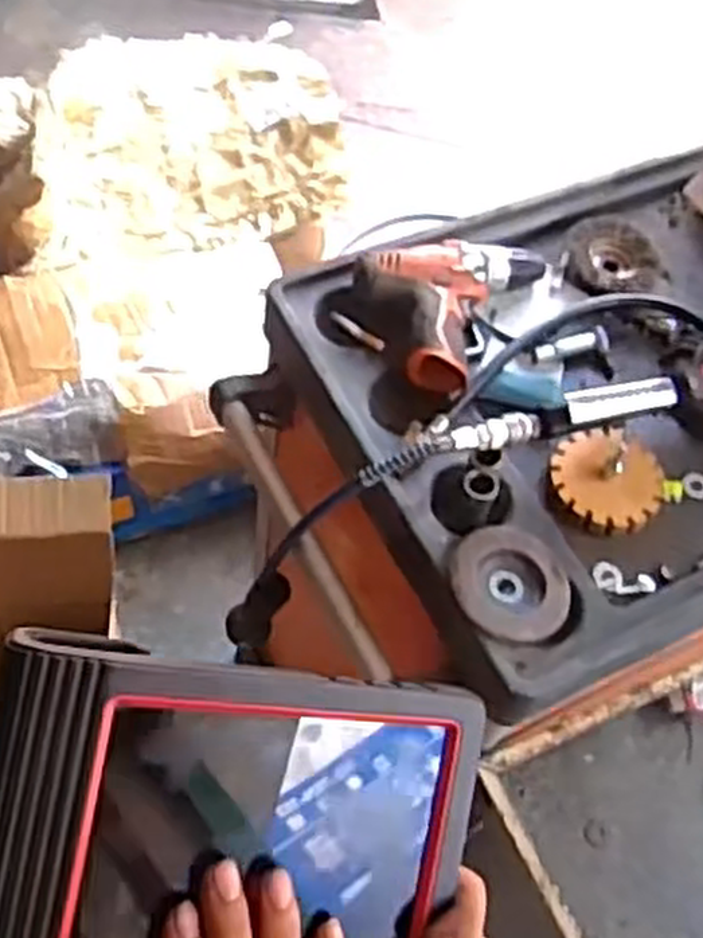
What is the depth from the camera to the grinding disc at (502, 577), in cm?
80.4
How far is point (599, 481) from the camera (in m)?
0.854
